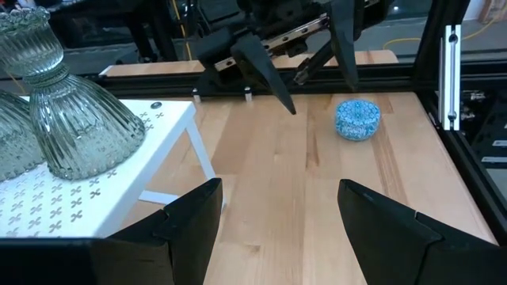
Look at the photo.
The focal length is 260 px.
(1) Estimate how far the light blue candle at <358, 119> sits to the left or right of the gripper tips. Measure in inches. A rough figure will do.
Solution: Right by 5 inches.
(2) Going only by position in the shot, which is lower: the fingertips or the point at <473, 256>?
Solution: The point at <473, 256>.
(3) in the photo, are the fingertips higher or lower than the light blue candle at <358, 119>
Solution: Lower.
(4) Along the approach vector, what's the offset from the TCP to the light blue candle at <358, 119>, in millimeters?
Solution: 258 millimeters.
